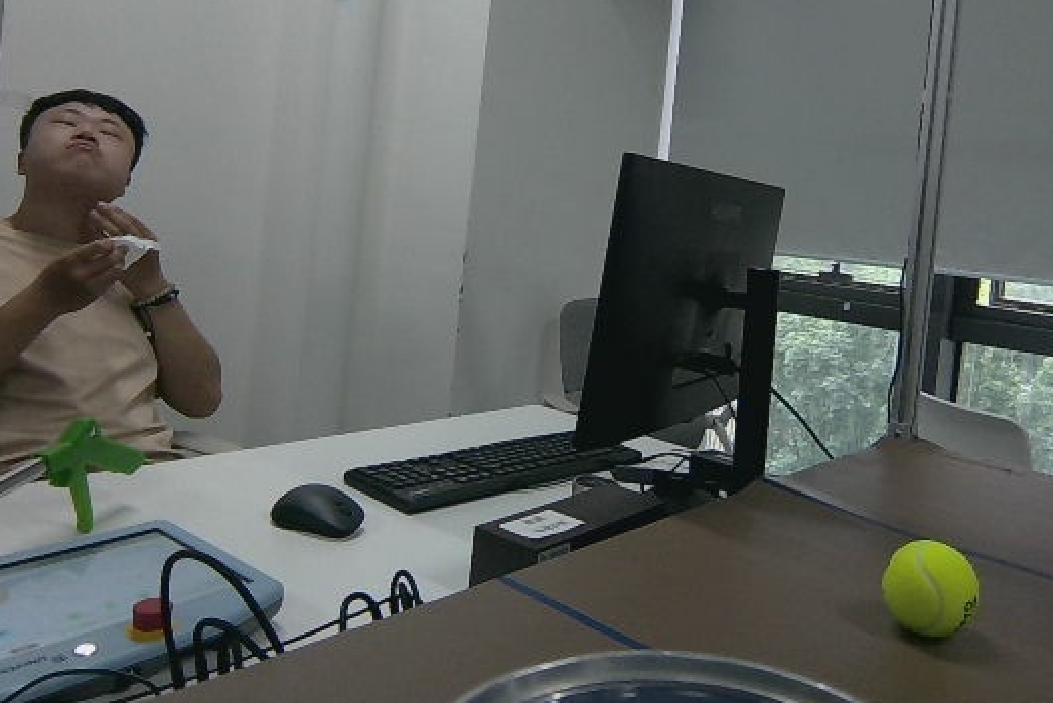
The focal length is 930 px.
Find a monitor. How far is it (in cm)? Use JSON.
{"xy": [685, 311], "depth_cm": 112.1}
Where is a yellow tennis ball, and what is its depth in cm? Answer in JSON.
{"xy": [927, 583], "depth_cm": 67.3}
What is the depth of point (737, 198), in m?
1.227
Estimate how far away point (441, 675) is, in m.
0.558
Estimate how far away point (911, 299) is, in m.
1.298
